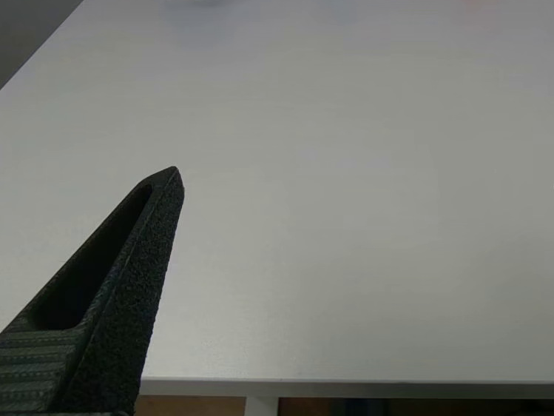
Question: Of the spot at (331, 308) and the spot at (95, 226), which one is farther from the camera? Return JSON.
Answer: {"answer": "spot at (95, 226)"}

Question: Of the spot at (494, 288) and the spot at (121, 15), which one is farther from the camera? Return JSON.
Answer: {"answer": "spot at (121, 15)"}

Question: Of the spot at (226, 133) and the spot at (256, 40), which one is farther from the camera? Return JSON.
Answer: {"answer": "spot at (256, 40)"}

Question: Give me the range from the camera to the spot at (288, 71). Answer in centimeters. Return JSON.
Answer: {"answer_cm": 39.9}

